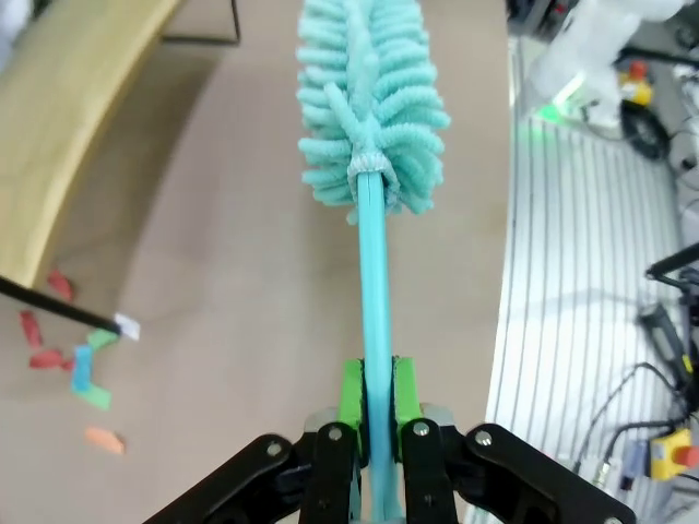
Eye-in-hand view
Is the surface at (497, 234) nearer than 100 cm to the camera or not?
Yes.

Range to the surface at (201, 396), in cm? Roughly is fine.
Approx. 36 cm.

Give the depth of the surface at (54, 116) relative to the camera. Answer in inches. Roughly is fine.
Approx. 10 in.

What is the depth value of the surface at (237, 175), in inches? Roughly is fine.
Approx. 17 in.

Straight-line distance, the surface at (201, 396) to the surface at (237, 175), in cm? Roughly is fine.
Approx. 24 cm.

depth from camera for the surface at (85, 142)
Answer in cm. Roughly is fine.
Approx. 24 cm.

